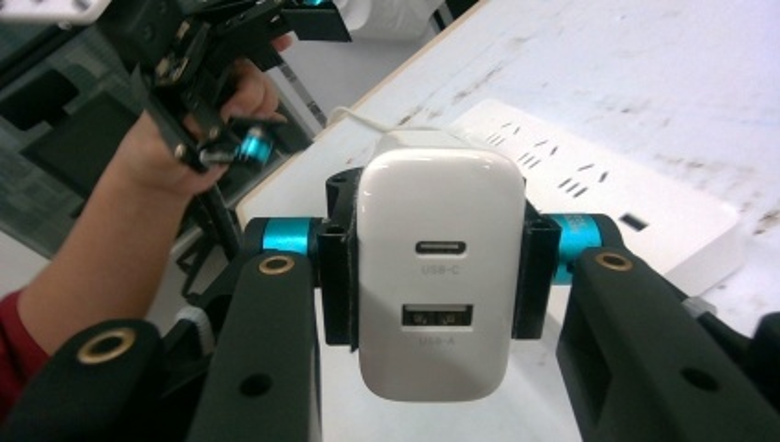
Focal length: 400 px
estimated width of the white plug-in charger at (440, 207)	3.3cm
line length the white plug-in charger at (440, 207) to the power strip at (681, 231)	14.3cm
the white plug-in charger at (440, 207) long side	5.8cm
